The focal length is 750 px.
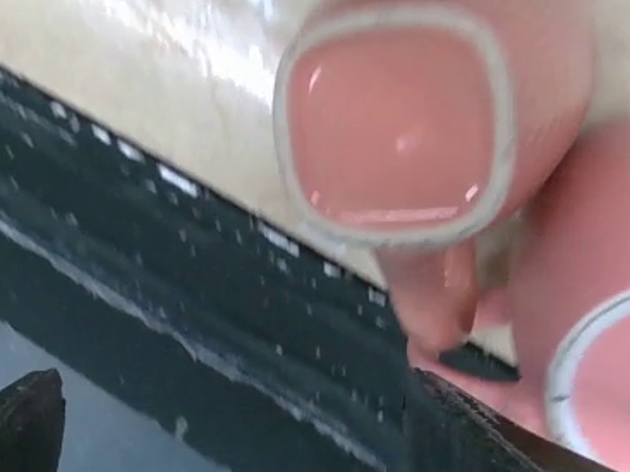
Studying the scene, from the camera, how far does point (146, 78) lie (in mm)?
282

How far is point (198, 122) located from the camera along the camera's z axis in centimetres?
28.1

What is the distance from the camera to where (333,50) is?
15.5 cm

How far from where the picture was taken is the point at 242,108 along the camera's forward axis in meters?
0.275

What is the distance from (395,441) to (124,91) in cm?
17.3

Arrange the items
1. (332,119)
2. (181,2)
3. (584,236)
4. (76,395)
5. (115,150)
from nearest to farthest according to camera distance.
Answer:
(332,119)
(584,236)
(181,2)
(115,150)
(76,395)

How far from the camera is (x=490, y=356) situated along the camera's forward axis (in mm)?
279

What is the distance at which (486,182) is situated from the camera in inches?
6.10

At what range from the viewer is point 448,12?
0.148 m

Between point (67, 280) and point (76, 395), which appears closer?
point (67, 280)

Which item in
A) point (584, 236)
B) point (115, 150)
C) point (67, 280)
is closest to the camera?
point (584, 236)

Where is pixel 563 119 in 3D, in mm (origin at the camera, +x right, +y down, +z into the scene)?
(57, -27, 182)

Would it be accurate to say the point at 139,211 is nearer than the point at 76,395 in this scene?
Yes

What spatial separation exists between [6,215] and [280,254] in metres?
0.128

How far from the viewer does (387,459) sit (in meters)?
0.298

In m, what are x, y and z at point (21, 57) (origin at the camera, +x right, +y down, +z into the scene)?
(-0.118, -0.072, 0.295)

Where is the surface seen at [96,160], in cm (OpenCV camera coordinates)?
(-8.8, -3.0, 29.7)

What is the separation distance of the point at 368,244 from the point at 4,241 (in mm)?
213

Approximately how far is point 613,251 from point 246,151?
0.147 meters

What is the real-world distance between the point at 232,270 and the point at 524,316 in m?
0.135

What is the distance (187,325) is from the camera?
0.307 metres

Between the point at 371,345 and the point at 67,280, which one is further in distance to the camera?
the point at 67,280

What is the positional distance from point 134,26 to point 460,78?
0.540 feet
